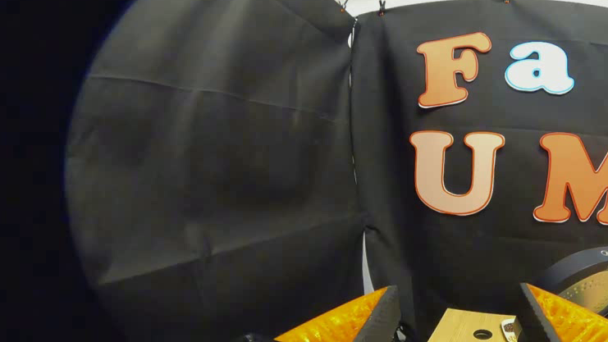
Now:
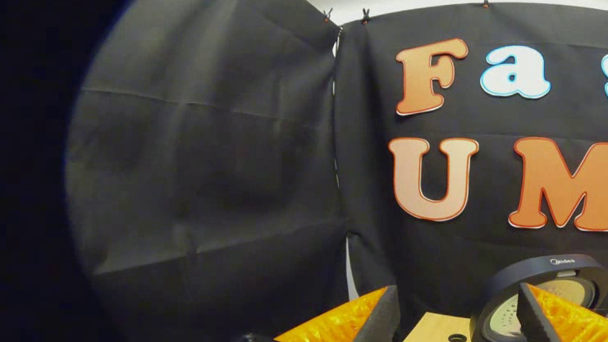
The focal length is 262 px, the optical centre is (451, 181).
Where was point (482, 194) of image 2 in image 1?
[507, 189]
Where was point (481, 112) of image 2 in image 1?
[505, 107]
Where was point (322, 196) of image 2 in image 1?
[340, 191]
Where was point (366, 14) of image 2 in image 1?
[382, 5]
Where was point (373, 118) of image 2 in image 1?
[392, 111]
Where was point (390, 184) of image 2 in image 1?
[411, 178]
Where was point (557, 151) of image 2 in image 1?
[581, 146]
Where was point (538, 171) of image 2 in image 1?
[563, 166]
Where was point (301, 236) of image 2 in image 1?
[320, 233]
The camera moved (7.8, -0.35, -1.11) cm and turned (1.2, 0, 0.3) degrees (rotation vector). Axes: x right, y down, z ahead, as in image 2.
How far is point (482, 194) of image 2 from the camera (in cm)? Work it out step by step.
Same point in image 1: (507, 189)
Lens distortion: small
Corrected for the turn = (507, 189) rotated by (-1.2, 0, -0.3) degrees = (507, 194)
Shift in x = 507 - 482 = 25 px
Pixels from centre = 507 - 451 = 56 px
Depth = (focal length × move right - pixels from centre × move ahead) / shift = (262 × 7.8 - 56 × (-1.11)) / 25 = (2043.6 - (-62.16)) / 25 = 2105.76 / 25 = 84.2 cm
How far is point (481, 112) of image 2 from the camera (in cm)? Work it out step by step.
Same point in image 1: (505, 107)
Lens distortion: too large to triangulate
Depth ≈ 82.2 cm
